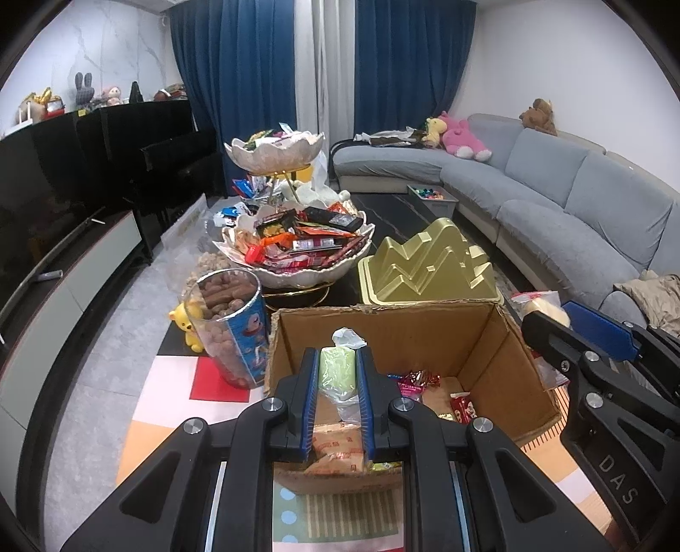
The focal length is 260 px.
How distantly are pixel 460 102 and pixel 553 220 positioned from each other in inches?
82.29

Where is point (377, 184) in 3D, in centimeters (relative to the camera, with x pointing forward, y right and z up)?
(169.6, 27.6, 71.8)

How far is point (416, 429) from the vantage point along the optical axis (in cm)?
6.5

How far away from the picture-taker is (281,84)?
1751mm

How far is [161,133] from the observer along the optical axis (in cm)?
149.5

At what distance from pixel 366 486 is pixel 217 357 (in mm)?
227

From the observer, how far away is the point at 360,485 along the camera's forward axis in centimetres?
17.2

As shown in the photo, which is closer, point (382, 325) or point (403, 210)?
point (382, 325)

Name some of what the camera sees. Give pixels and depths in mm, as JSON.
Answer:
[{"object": "pale-green wrapped snack", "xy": [338, 374], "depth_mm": 114}, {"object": "open cardboard box", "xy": [500, 336], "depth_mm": 235}]

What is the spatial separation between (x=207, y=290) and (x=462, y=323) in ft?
1.02

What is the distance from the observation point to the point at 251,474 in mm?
48

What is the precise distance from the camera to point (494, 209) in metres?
1.08

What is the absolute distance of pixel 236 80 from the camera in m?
1.65

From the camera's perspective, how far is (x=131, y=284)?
1.21 m

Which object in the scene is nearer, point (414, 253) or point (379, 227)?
point (414, 253)

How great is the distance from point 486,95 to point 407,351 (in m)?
2.90

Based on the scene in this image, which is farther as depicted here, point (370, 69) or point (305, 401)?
point (370, 69)

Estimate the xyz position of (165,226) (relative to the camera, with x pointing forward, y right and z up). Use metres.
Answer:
(1.707, -1.360, 0.489)
